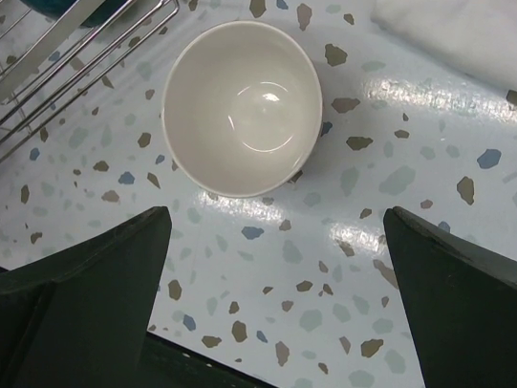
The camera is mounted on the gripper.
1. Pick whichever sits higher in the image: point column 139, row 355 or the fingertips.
the fingertips
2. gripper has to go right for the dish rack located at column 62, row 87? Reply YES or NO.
NO
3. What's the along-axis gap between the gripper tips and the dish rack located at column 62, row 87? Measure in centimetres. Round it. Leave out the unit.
18
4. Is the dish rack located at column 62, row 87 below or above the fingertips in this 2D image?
above
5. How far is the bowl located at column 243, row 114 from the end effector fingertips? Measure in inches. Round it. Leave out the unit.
7
